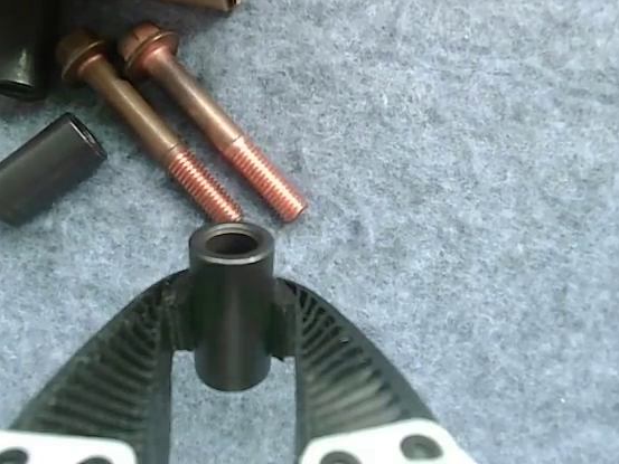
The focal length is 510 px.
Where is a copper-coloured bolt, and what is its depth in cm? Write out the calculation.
Location: (147, 49)
Endpoints: (130, 33), (304, 208)
Apparent size = √((304 - 130)² + (208 - 33)²) = 247 px
True size ≈ 7.3 cm
Depth = focal length · true size / apparent size = 510 · 7.3 / 247 = 15.1 cm
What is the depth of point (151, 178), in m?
0.158
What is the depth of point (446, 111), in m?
0.161
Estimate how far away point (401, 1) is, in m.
0.166
